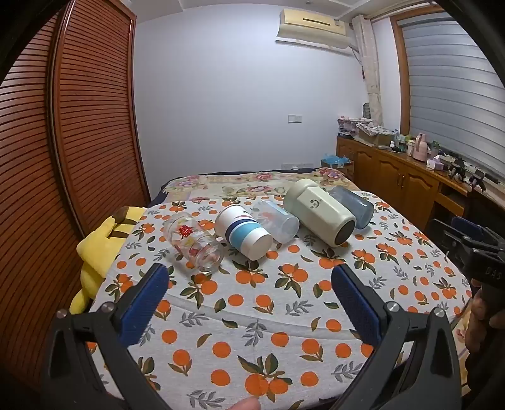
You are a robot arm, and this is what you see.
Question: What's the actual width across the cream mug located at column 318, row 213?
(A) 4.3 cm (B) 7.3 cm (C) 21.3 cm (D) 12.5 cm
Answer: B

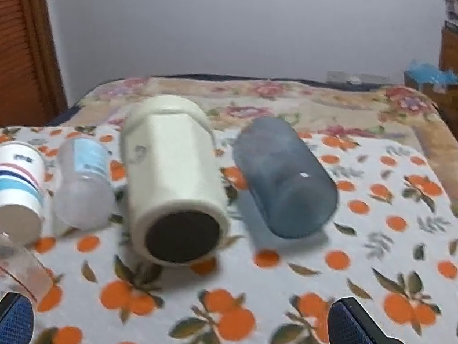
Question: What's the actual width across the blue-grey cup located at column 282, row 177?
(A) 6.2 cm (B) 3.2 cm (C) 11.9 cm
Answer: A

